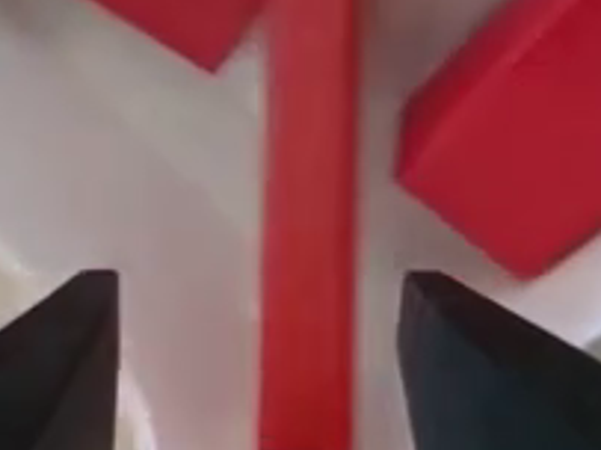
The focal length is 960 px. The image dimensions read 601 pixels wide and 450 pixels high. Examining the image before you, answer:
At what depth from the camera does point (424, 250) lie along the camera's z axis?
0.187 metres

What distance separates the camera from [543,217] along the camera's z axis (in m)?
0.160

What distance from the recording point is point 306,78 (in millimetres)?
155

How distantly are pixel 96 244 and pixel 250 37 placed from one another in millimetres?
50

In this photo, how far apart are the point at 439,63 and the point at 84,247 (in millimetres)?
73

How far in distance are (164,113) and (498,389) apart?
0.124 m

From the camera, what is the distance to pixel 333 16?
0.157 m

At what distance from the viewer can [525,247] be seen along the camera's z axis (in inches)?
6.38

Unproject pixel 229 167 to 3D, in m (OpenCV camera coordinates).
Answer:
(-0.015, -0.012, 0.198)

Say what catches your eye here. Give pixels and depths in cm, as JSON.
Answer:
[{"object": "thin red bar", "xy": [306, 217], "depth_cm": 15.1}]

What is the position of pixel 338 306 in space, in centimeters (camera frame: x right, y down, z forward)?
(0.5, 1.2, 14.9)

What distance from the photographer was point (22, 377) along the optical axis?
76mm

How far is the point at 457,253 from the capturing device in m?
0.183

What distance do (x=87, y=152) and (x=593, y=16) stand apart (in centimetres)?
9.4

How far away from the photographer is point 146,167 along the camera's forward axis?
0.194m
